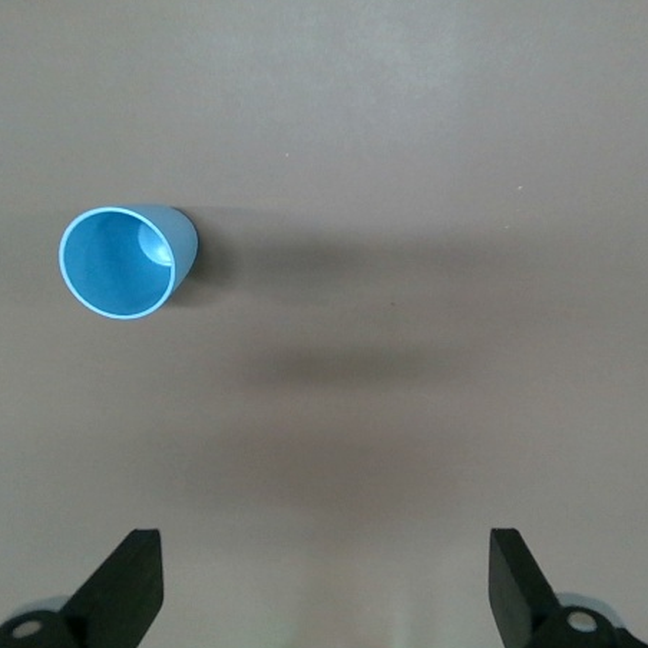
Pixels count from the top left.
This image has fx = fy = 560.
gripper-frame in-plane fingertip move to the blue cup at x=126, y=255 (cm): left: 18.3, then up: 9.7
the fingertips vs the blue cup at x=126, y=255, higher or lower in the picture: lower
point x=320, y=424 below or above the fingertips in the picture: above
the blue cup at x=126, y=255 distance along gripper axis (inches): 11.7
